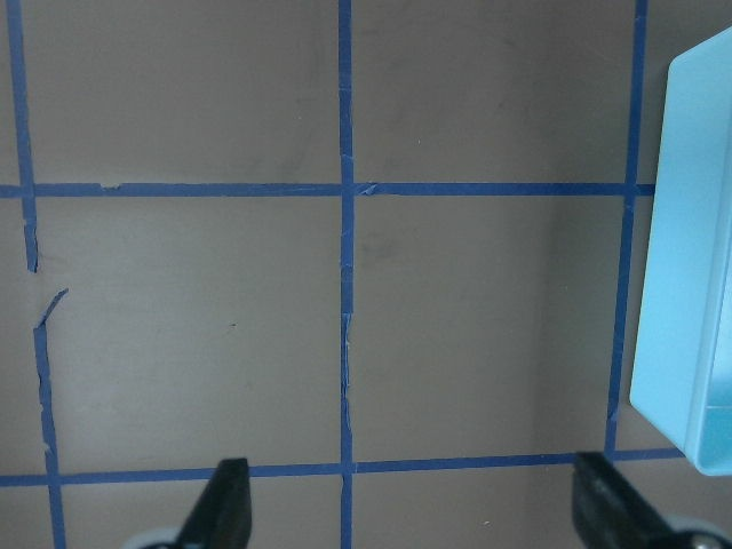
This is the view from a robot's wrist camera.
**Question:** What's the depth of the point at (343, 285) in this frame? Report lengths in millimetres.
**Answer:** It's about 439 mm away.

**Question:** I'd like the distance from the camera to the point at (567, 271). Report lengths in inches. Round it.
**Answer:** The depth is 18 in.

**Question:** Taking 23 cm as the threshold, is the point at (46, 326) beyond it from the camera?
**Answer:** Yes

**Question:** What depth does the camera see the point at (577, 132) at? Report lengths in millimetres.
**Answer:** Roughly 435 mm.

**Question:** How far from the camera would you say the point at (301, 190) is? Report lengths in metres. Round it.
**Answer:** Its depth is about 0.42 m.

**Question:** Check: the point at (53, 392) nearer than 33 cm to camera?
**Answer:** No

